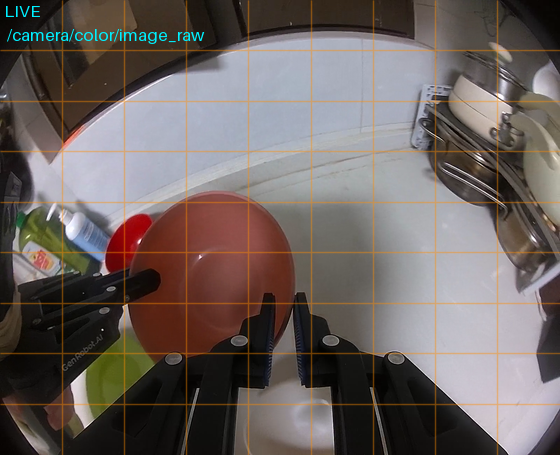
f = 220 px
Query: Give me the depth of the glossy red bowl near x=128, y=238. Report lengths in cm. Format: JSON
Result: {"value_cm": 30.9}
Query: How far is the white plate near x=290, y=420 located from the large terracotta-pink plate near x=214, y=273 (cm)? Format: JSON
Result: {"value_cm": 18.5}
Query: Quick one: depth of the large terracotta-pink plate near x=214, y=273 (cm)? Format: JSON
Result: {"value_cm": 15.2}
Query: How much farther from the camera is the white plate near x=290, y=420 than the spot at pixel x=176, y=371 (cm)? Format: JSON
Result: {"value_cm": 12.1}
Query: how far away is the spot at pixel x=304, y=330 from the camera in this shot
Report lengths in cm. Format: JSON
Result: {"value_cm": 8.0}
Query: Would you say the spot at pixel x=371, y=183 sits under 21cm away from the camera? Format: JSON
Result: {"value": false}
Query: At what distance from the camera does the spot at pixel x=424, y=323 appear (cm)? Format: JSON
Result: {"value_cm": 21.0}
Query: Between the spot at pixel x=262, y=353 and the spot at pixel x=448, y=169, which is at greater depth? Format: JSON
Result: {"value": "spot at pixel x=448, y=169"}
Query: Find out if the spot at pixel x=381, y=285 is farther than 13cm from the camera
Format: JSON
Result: {"value": true}
